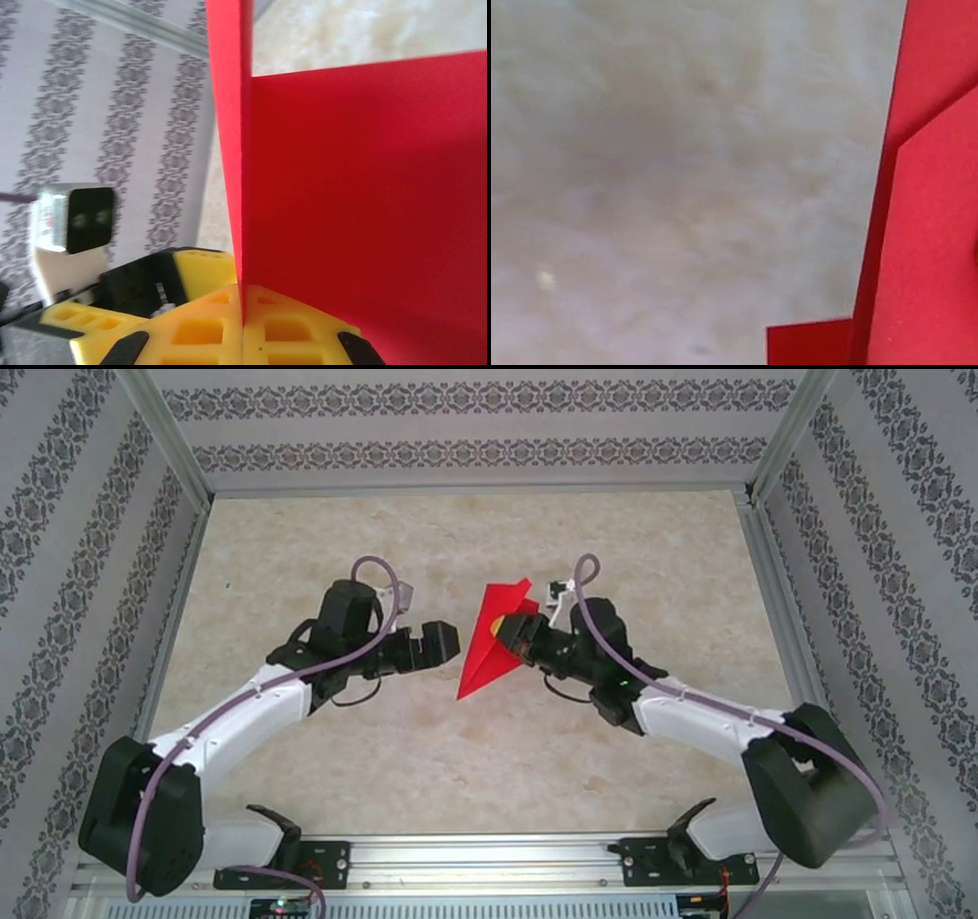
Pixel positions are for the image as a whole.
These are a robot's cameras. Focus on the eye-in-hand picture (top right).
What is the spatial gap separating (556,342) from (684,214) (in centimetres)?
10.4

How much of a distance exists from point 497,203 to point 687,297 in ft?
0.380

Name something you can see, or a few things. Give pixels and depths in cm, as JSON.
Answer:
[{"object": "paper", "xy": [942, 329], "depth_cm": 12.2}]

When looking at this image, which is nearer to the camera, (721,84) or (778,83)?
(721,84)

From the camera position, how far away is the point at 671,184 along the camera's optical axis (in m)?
0.308

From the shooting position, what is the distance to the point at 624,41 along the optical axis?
302 mm

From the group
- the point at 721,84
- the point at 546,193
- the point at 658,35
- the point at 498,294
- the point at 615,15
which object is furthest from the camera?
the point at 721,84

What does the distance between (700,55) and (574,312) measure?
0.174 meters

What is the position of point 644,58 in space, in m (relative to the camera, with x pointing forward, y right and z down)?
(0.311, -0.048, -0.065)

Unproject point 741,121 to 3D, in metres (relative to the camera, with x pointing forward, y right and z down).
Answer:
(0.367, 0.004, -0.037)

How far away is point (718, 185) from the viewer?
337 millimetres

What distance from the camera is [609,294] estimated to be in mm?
262

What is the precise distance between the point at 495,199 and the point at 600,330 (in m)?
0.076

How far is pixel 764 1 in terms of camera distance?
0.412 meters

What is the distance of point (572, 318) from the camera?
0.244m

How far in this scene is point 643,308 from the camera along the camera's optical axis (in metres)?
0.276

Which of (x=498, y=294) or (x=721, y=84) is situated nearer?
(x=498, y=294)

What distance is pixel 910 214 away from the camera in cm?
11.9
